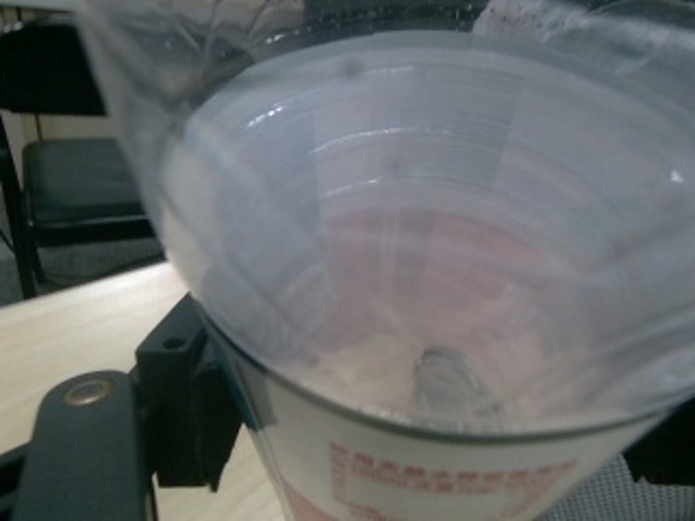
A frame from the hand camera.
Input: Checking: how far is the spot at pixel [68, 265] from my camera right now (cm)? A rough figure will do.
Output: Estimated at 142 cm.
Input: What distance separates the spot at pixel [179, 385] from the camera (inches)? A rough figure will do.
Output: Close to 3 in.
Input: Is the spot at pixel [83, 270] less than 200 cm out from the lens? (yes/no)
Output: yes
